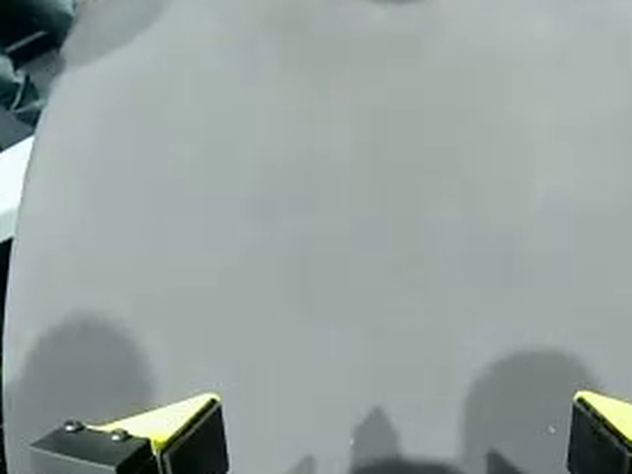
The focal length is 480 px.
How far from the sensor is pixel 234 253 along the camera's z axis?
296 millimetres

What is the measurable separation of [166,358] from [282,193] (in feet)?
0.410

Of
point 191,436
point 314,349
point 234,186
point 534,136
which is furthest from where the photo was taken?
point 234,186

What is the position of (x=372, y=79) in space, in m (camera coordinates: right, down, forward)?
(0.038, -0.112, 0.331)

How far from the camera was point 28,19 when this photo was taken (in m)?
1.052

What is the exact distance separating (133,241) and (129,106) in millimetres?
138

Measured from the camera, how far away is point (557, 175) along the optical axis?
0.262 metres

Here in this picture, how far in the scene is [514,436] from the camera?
0.680 ft

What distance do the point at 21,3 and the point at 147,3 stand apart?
2.833 ft

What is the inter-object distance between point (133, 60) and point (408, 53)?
0.261 metres

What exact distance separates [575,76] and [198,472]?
325 mm

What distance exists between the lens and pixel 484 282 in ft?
0.808

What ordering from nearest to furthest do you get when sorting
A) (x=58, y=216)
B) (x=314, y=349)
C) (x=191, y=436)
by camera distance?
(x=191, y=436) → (x=314, y=349) → (x=58, y=216)

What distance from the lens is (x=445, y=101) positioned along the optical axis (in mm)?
306

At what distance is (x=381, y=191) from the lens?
0.944 feet

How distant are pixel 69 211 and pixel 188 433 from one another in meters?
0.313

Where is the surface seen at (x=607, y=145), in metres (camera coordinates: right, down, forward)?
(0.180, -0.058, 0.260)

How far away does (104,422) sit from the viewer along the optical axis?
26.7cm

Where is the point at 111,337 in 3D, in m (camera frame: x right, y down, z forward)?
(-0.135, 0.064, 0.292)

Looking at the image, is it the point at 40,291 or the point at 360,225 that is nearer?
the point at 360,225

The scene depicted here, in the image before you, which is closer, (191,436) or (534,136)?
(191,436)

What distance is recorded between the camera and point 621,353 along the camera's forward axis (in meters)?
0.208
